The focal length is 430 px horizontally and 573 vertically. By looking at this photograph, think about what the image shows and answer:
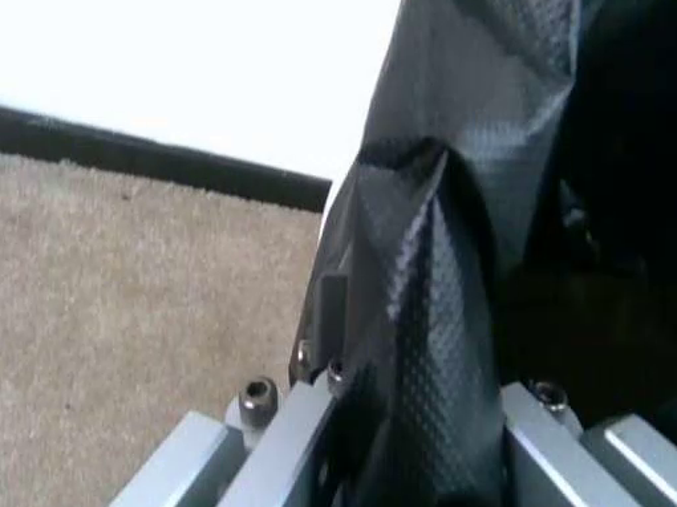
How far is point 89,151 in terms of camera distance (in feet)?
1.751

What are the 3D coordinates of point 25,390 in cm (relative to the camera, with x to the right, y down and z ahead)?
(-30.7, 10.1, 41.3)

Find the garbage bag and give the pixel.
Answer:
[430,340]

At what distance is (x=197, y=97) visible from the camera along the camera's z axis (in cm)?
51.6

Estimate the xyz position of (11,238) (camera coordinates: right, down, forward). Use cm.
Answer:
(-36.6, -1.3, 47.3)

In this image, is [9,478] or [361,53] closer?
[9,478]

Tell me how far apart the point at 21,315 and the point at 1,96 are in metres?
0.186

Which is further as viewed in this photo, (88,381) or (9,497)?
(88,381)

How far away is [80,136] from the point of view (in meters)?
0.516

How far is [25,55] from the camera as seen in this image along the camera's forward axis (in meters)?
0.447

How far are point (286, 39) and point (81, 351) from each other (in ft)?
1.113

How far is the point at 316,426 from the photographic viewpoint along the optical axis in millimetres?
80

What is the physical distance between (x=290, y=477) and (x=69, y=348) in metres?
0.472

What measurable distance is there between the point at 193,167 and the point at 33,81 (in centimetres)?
18.8

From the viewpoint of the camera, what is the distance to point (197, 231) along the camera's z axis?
0.576 meters

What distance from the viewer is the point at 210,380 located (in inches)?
19.52

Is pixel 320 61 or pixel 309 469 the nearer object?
pixel 309 469

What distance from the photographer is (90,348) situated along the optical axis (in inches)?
18.03
